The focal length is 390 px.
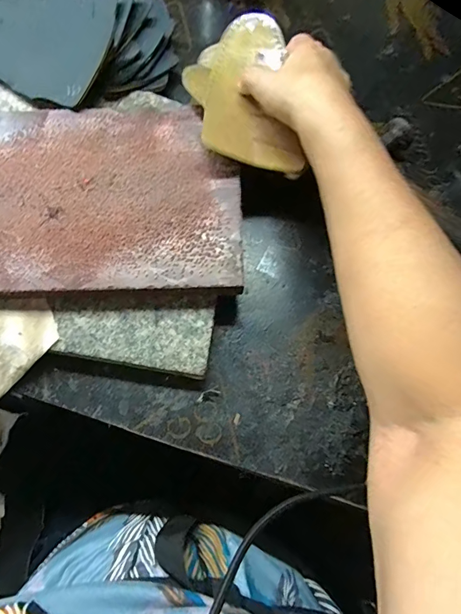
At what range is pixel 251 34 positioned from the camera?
39.0cm

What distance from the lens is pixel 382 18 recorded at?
18.66 inches

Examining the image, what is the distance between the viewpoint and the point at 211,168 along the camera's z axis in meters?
0.346

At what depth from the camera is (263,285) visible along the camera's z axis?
360 mm

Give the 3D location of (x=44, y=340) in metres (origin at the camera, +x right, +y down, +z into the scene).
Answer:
(-0.155, 0.028, 0.303)

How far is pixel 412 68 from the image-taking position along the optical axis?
448 millimetres

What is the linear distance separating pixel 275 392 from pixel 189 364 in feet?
0.246

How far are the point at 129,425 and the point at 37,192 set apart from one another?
0.214 meters

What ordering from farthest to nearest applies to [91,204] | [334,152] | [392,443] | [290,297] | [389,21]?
[389,21] > [290,297] > [91,204] > [334,152] > [392,443]

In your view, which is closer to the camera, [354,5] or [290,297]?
[290,297]

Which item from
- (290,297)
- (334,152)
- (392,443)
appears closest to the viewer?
(392,443)

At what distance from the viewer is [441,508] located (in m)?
0.175

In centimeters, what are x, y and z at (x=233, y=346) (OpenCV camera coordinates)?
(-0.1, 3.6, 33.9)

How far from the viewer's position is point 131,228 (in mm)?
322

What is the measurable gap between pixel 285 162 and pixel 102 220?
0.163m

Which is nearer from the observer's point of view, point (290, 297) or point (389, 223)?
point (389, 223)

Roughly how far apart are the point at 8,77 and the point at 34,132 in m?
0.088

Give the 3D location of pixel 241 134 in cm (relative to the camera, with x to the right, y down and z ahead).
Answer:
(0.5, -14.7, 35.0)

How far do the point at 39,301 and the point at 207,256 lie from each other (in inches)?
5.77

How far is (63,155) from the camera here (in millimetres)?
339

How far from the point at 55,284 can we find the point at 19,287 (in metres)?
0.029

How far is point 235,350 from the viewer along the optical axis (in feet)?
1.108

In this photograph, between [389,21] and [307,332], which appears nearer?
[307,332]
